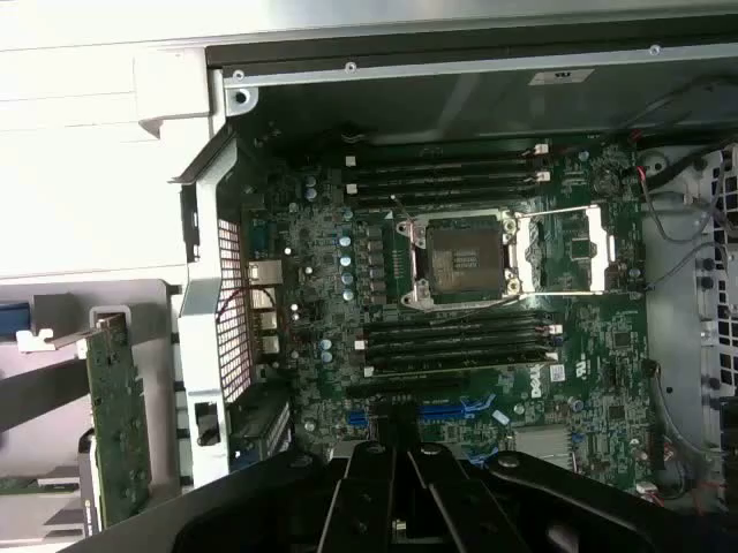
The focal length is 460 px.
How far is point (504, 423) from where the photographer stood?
0.358m

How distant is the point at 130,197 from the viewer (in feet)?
1.200

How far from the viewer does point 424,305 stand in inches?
13.88

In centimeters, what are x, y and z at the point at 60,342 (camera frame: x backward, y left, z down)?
(-25.5, 17.5, 3.5)

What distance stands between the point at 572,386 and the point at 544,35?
263 mm

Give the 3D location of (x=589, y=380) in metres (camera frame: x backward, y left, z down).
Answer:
(-0.358, -0.176, 0.079)

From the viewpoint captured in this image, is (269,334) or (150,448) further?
(150,448)

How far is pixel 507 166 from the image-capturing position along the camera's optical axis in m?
0.349

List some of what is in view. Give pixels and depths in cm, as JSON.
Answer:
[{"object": "green motherboard", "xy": [313, 289], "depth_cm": 35.2}, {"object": "Dell lettering", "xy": [536, 387], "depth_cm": 35.7}]

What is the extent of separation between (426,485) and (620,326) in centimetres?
32.6

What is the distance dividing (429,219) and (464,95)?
10.7 centimetres

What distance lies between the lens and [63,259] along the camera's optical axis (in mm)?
368

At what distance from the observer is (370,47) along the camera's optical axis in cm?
20.1

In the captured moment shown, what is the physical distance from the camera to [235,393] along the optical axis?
0.279 meters

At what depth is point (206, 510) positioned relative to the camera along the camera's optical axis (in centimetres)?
8.1

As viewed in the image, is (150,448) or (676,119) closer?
(676,119)

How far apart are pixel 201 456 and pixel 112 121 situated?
294 millimetres
